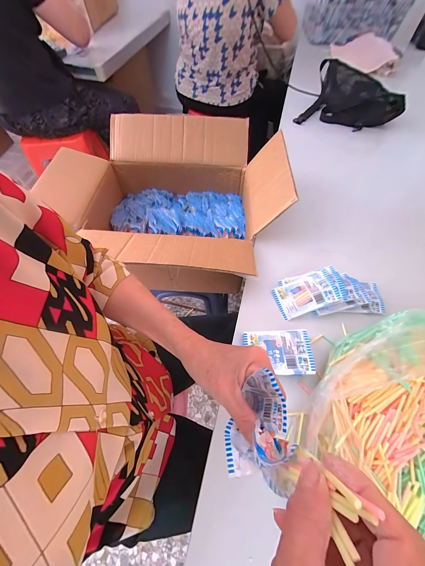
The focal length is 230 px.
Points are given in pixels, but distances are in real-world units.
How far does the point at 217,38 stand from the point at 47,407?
1.166 meters

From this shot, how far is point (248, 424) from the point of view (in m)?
0.209

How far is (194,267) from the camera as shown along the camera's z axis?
1.338 feet

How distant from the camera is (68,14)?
778mm

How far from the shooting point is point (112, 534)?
32.3cm

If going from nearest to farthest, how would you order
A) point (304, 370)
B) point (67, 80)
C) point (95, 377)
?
1. point (95, 377)
2. point (304, 370)
3. point (67, 80)

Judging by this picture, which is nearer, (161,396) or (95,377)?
(95,377)

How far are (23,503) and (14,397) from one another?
0.235 feet

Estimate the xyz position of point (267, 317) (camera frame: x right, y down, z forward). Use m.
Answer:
(0.104, 0.065, 0.436)

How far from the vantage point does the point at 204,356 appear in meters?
0.241

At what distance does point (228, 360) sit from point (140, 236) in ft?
1.154

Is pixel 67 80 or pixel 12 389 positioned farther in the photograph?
pixel 67 80

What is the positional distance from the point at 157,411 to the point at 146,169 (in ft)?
2.015

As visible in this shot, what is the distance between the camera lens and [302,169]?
998 mm

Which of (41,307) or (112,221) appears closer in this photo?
(41,307)

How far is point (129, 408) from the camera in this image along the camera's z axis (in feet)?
0.897

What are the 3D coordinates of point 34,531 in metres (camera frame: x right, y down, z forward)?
(-0.125, 0.175, 0.162)

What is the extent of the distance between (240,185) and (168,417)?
2.036ft

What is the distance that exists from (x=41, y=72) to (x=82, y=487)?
1251 mm

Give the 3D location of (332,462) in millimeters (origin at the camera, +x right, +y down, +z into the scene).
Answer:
(70, 105, 135)

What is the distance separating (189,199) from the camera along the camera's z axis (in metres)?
0.720

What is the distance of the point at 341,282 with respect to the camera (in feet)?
1.408

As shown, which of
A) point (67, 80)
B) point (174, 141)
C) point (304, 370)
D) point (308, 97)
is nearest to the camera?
point (304, 370)
